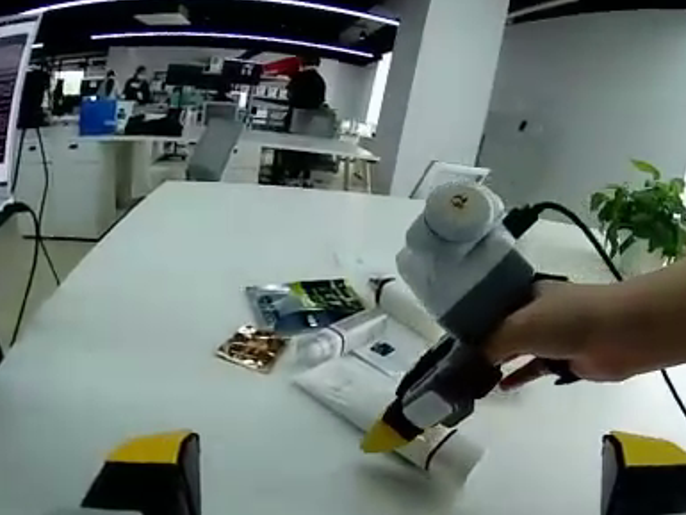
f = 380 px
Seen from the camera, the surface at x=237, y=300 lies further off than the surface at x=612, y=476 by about 0.417 m.
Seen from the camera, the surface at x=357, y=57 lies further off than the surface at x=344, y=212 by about 4.699 m.
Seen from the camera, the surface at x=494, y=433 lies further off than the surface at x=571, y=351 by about 0.135 m.
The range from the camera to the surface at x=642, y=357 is 0.142 m.
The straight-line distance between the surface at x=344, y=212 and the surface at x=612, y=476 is 0.912 m.
